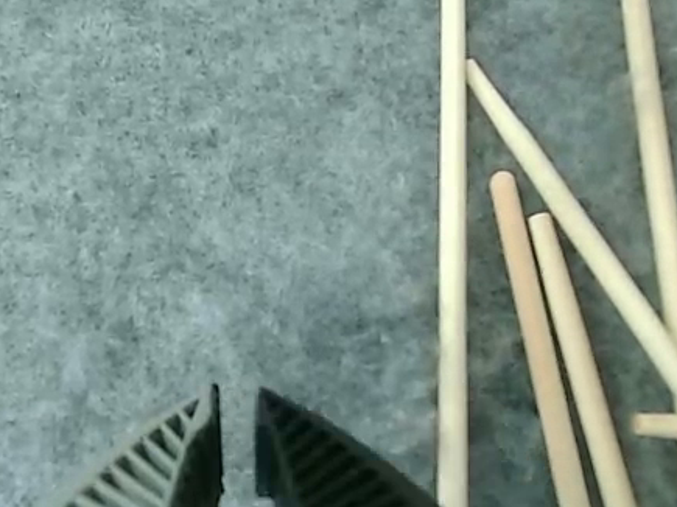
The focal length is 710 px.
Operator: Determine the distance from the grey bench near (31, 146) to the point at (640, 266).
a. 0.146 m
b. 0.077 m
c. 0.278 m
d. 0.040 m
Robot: a.
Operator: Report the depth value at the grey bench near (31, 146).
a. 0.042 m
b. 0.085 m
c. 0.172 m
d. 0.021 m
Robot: c.
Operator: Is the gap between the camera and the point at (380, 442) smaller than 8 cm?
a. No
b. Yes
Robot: a.
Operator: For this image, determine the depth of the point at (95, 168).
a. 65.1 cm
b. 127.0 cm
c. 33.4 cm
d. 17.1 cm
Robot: d.
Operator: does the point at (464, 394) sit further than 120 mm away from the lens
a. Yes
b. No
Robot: a.
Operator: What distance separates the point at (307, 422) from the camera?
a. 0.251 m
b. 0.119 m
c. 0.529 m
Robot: b.
